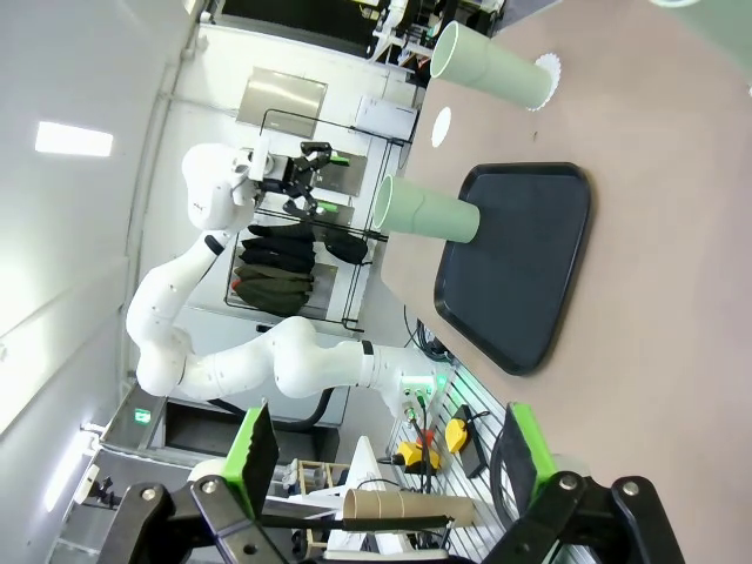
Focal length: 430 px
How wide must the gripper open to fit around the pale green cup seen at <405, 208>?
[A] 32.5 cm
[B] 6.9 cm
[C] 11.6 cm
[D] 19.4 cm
B
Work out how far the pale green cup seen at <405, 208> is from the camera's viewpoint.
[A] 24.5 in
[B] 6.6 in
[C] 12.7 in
A
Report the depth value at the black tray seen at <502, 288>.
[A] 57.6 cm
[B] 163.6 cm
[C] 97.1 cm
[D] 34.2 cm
A
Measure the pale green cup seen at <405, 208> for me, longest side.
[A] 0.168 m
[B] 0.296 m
A
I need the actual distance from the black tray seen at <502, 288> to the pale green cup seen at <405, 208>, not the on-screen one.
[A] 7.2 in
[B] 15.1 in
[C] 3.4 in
A
